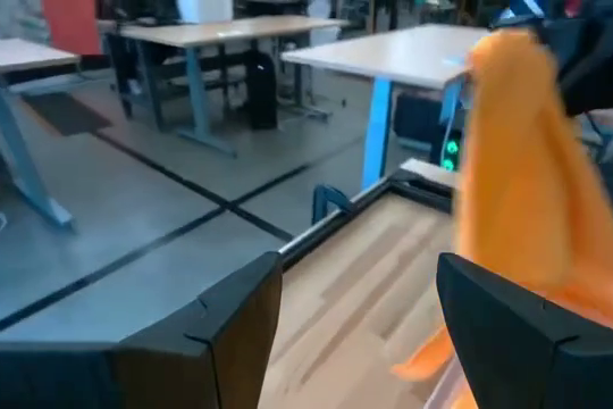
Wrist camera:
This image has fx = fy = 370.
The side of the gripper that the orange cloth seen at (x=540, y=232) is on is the right.
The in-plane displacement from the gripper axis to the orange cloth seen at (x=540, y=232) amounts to 0.11 m to the right and 0.03 m down.
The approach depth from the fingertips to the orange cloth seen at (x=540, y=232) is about 0.09 m.
